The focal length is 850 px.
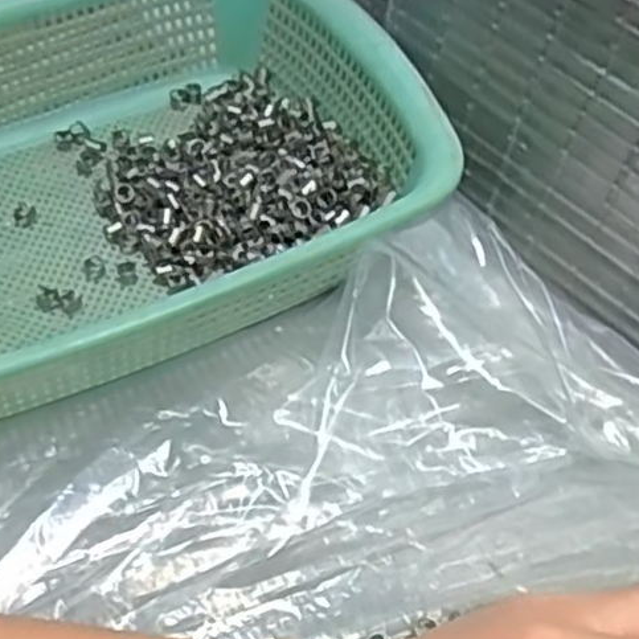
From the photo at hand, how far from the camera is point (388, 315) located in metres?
0.377

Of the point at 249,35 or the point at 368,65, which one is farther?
the point at 249,35

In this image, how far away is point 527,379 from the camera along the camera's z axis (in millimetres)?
372

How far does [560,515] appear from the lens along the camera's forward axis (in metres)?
0.369

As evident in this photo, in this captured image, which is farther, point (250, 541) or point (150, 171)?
point (150, 171)

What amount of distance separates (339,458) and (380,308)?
0.068 metres

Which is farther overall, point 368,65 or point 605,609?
point 368,65

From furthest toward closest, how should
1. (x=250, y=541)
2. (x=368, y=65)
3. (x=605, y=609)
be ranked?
(x=368, y=65)
(x=250, y=541)
(x=605, y=609)

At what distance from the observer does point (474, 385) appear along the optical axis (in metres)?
0.377

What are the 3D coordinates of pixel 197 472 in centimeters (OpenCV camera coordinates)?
(-5.2, 6.6, 35.8)

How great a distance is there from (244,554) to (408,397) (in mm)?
98

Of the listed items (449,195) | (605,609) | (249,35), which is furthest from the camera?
(249,35)

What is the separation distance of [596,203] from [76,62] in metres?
0.287

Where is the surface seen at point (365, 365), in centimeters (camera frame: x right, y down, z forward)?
(2.0, 2.0, 36.9)

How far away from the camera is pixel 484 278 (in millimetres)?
386

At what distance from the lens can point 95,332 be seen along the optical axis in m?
0.328

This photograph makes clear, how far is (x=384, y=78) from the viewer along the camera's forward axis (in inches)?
17.33

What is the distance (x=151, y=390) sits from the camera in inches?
15.71

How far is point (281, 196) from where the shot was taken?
449mm

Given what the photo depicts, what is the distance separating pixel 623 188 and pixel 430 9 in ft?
0.417

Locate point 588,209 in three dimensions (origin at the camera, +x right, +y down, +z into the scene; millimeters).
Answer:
(120, -48, 398)

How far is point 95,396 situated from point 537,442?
20.4cm

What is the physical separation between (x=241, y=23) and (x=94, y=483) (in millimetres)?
290
